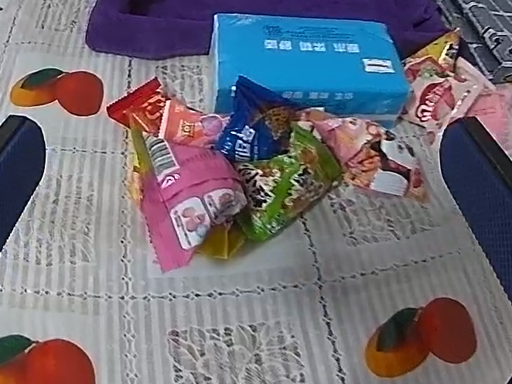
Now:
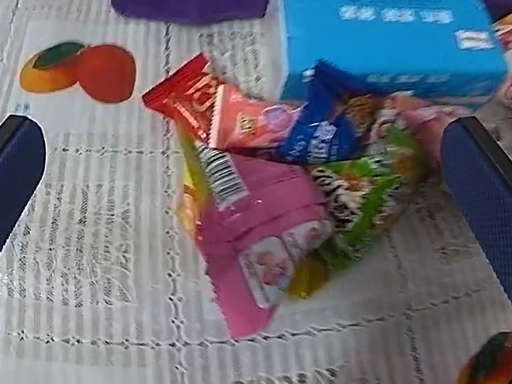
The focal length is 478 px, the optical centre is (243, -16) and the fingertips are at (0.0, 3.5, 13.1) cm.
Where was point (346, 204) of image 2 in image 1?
[261, 187]
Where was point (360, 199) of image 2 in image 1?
[271, 183]
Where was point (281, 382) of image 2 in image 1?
[210, 333]
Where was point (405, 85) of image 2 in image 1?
[317, 101]
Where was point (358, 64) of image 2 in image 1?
[275, 83]
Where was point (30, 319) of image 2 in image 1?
[9, 275]
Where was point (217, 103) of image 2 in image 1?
[165, 113]
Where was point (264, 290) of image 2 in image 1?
[195, 256]
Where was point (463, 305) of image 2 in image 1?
[370, 281]
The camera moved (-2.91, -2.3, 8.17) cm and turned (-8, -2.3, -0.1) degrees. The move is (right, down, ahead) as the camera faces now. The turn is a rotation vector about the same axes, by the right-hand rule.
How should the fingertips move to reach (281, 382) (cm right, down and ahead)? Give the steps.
Match in image 1: (210, 333)
Lens distortion: too large to triangulate
Depth ≈ 17.5 cm
Right of the camera ≈ 1.9 cm
Down from the camera ≈ 19.7 cm
Offset = (right, down, depth) − fingertips = (1.9, 19.7, 17.5) − (0.0, 3.5, 13.1) = (1.9, 16.2, 4.4) cm
Would closing now pinch that exact spot? no
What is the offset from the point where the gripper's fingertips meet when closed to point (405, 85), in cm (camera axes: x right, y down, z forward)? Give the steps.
Match in image 1: (317, 101)
Lens distortion: too large to triangulate
Depth ≈ 27.6 cm
Right of the camera ≈ 9.9 cm
Down from the camera ≈ 6.2 cm
Offset = (right, down, depth) − fingertips = (9.9, 6.2, 27.6) − (0.0, 3.5, 13.1) = (9.9, 2.7, 14.5) cm
Would closing now pinch that exact spot? no
